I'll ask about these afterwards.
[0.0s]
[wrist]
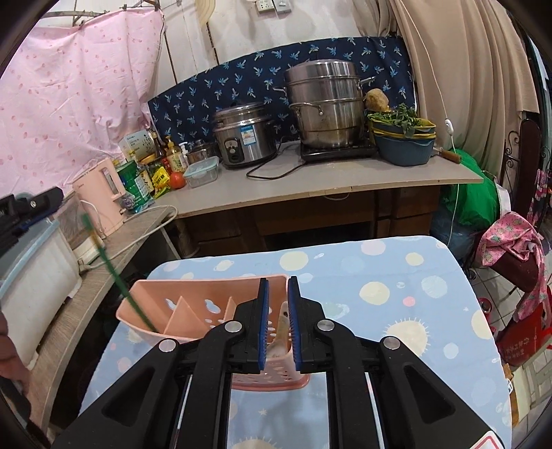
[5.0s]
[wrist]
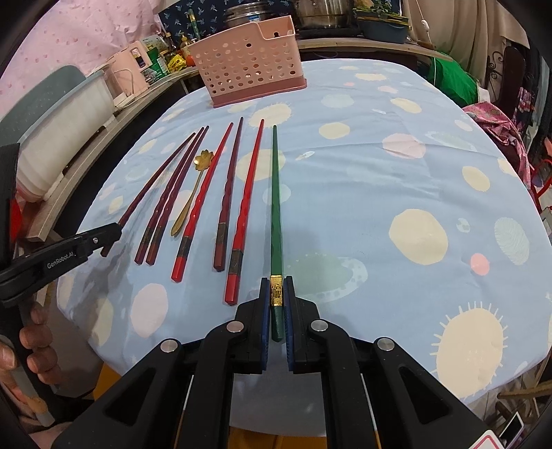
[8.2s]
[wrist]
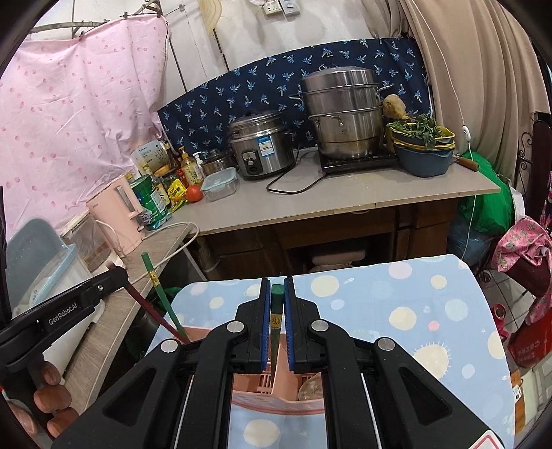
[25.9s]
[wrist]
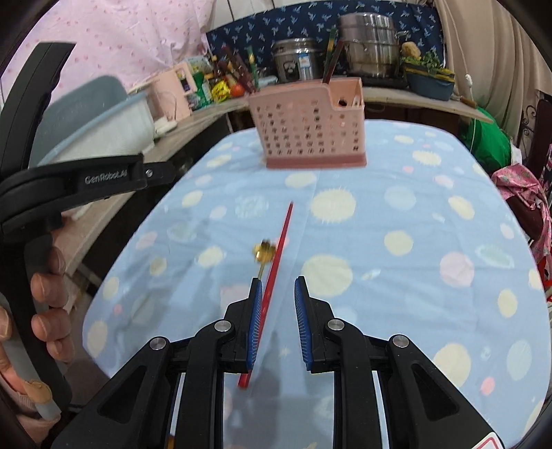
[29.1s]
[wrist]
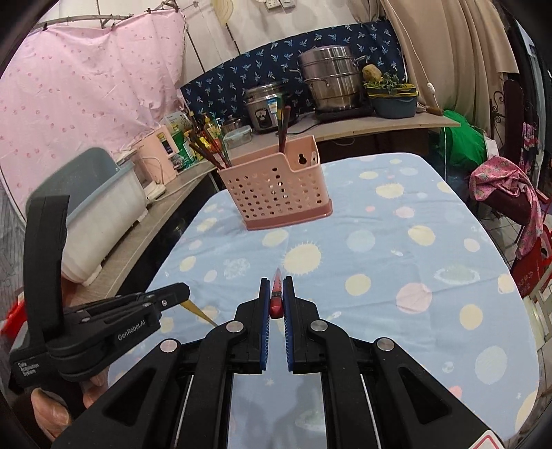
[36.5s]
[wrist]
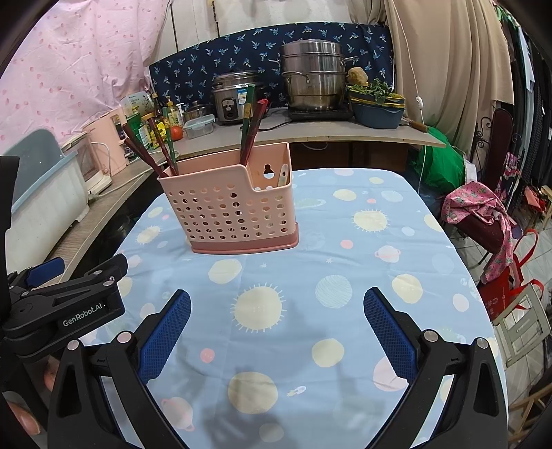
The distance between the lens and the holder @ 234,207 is 11.1 in.
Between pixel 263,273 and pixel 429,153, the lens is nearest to pixel 263,273.
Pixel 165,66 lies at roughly 34.4 in from the camera.
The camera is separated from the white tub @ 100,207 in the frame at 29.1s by 16.7 in.
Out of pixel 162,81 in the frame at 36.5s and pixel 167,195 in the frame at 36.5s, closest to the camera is pixel 167,195 in the frame at 36.5s.
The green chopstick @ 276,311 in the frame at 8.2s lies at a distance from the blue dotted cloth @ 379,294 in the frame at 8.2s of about 11.7 in.
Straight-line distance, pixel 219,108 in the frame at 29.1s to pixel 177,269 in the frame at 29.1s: 48.9 in.
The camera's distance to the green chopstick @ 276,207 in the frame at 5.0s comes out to 6.7 in.
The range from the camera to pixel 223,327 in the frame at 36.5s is 9.5 in.
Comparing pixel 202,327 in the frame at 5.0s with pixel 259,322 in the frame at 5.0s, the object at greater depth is pixel 202,327 in the frame at 5.0s.
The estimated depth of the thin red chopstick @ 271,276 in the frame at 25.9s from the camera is 8.9 in.
